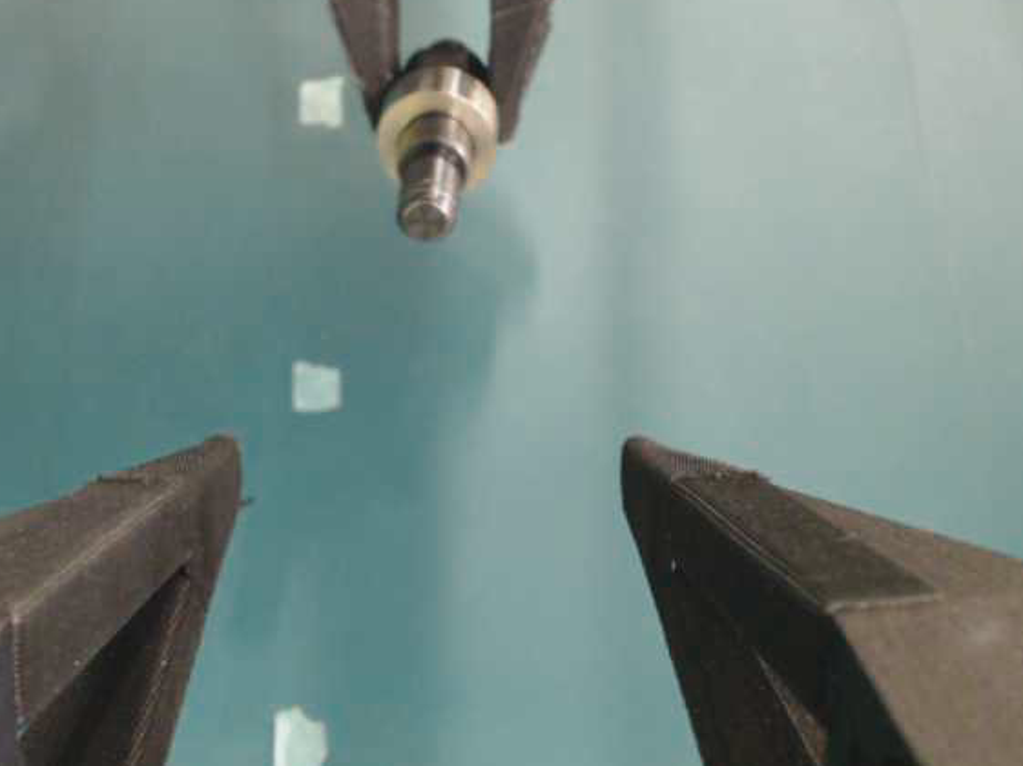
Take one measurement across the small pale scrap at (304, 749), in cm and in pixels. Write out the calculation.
Physical size ≈ 1.1 cm
Endpoints: (274, 749), (327, 749)
Size in the image = 327 − 274 = 53 px
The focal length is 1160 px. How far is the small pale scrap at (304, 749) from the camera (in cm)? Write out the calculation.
Depth = focal length × physical size ÷ size in the image = 1160 × 1.1 ÷ 53 = 24.1 cm
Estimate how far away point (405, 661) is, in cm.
25.2
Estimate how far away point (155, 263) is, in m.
0.282
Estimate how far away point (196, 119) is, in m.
0.299
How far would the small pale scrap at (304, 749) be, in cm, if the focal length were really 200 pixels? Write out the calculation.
Depth = focal length × physical size ÷ size in the image = 200 × 1.1 ÷ 53 = 4.2 cm
